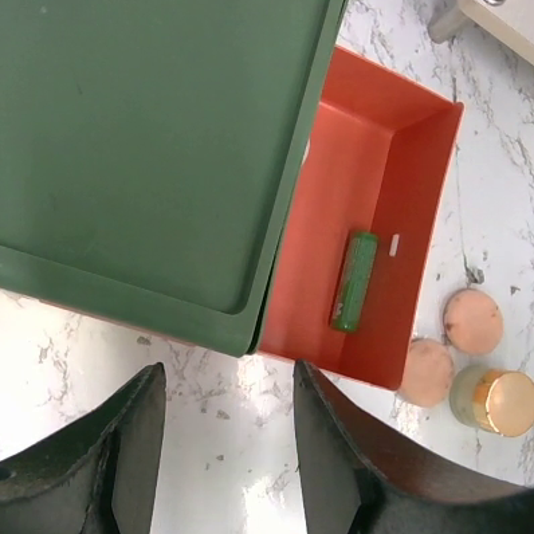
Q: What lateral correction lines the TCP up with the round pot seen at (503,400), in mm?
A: 228 right
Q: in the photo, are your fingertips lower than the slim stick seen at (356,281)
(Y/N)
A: Y
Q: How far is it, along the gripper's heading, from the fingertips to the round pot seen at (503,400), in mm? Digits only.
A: 137
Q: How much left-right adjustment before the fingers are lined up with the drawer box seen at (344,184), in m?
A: 0.080 right
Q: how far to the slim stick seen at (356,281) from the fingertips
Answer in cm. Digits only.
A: 22.6
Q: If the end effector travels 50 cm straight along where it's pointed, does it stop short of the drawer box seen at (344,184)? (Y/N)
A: N
